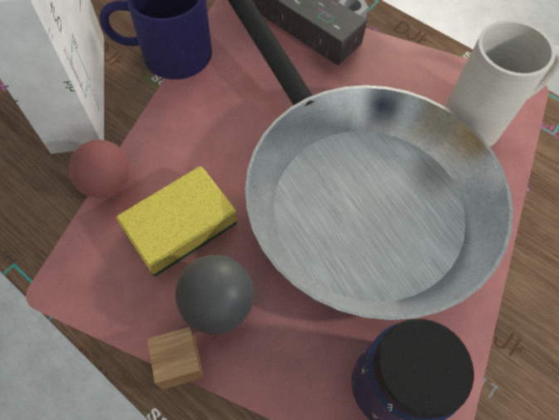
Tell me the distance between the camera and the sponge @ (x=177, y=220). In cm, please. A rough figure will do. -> around 47 cm
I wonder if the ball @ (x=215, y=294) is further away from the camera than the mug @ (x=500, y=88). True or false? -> false
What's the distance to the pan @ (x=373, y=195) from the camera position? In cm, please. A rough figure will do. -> around 51 cm
